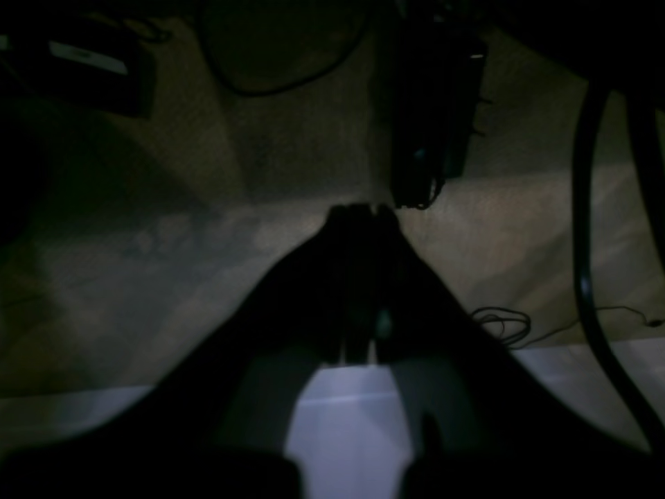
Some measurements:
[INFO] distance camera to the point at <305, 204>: 0.842 m
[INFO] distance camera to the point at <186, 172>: 0.778 m
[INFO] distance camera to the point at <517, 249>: 1.010 m
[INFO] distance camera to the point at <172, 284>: 1.015 m
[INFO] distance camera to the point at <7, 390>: 1.377 m
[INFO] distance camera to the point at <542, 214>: 0.925 m
